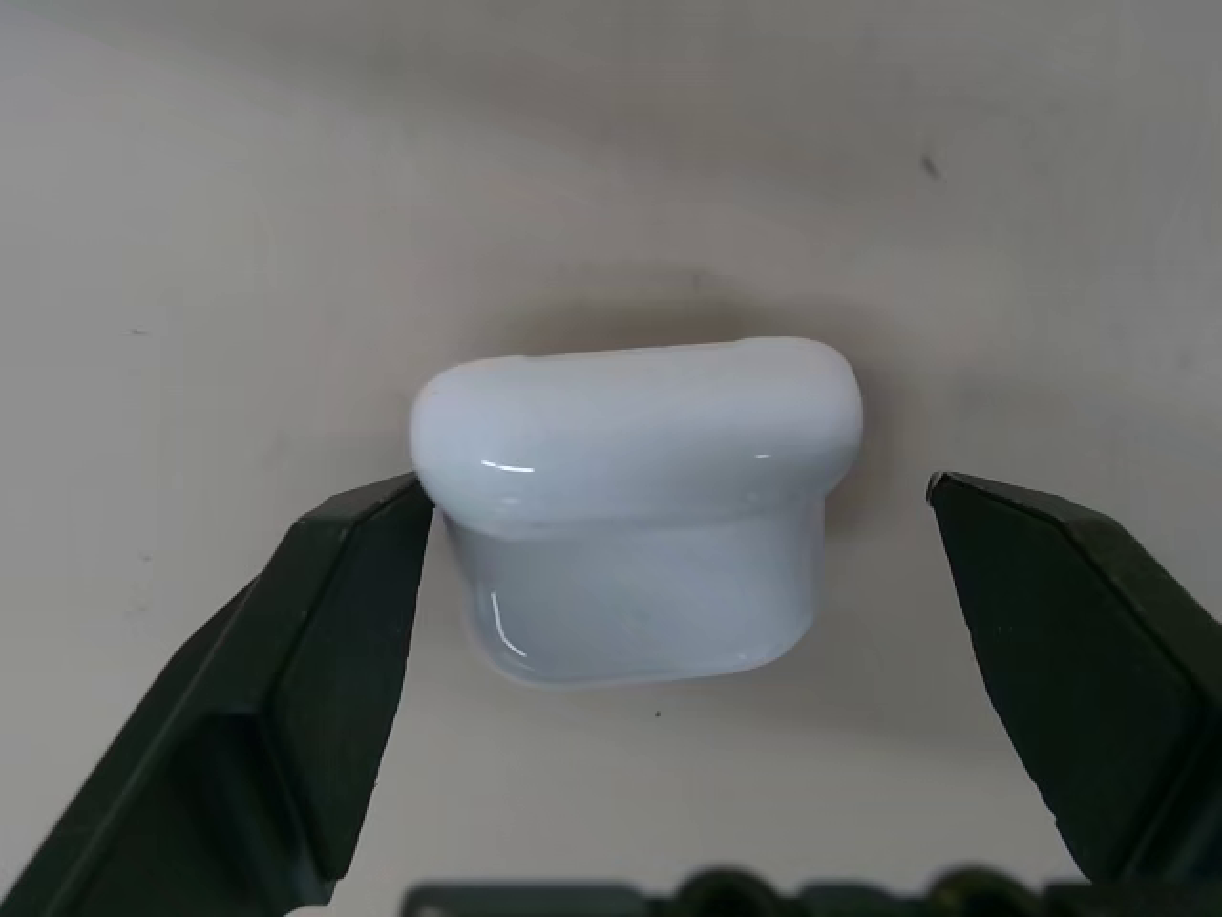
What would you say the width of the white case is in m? For the white case, the width is 0.045 meters.
